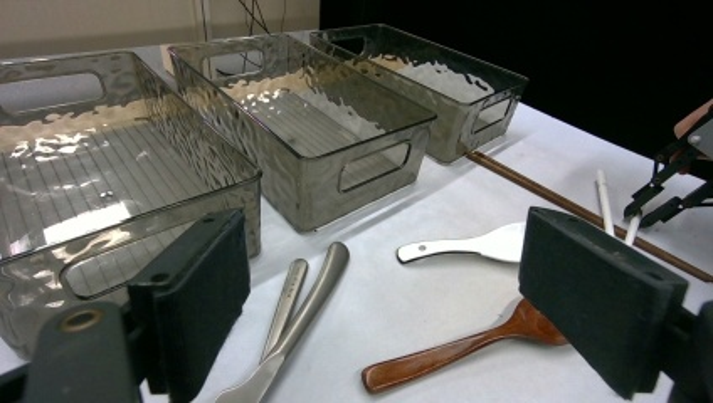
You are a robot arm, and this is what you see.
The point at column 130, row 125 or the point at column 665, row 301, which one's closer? point at column 665, row 301
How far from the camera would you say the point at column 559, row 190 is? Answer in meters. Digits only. 0.411
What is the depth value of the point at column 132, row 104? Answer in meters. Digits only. 0.400
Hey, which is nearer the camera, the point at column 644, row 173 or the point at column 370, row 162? point at column 370, row 162
